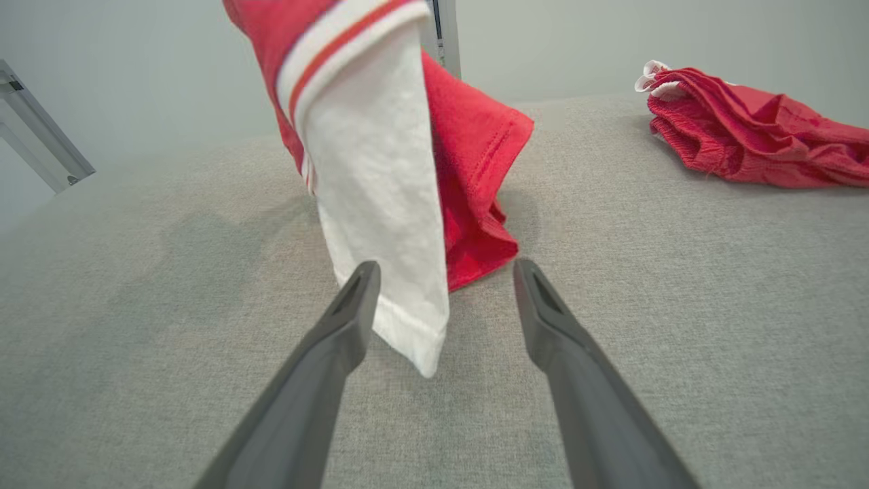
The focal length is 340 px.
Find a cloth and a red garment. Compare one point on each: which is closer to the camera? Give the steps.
Cloth: pixel (743, 133), depth ~ 23.3 cm
Red garment: pixel (499, 133), depth ~ 18.4 cm
Depths: 18.4 < 23.3
Answer: red garment
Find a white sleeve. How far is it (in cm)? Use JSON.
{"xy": [396, 174], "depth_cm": 13.2}
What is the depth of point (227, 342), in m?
0.217
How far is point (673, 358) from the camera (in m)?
0.173
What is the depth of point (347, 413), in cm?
17.9
